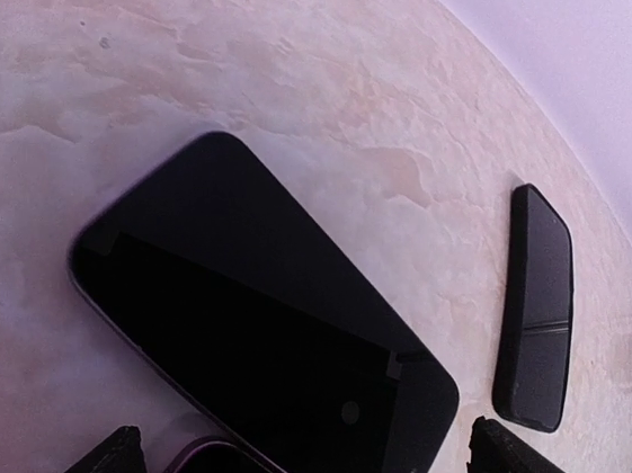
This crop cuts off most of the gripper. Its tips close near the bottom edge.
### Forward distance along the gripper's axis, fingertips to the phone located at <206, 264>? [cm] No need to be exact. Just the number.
4

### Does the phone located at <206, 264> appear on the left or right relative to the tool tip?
left

